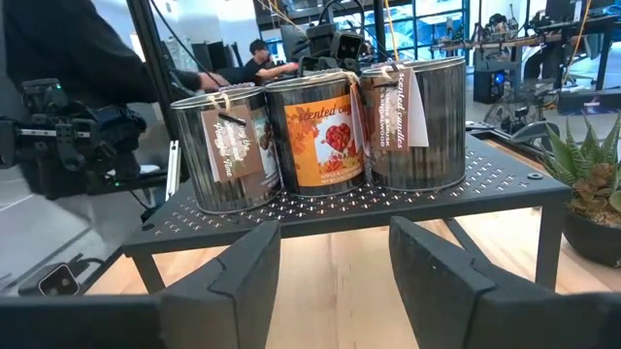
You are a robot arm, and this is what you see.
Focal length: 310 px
What's the left-right separation from the fingertips to the black perforated tray at (497, 188)? -> Right 0.126 metres.
What's the approach-axis offset to the black perforated tray at (497, 188) from the fingertips? -> 0.111 metres.
How far apart are the fingertips and the small green potted plant at (583, 165)? -> 0.345 metres.
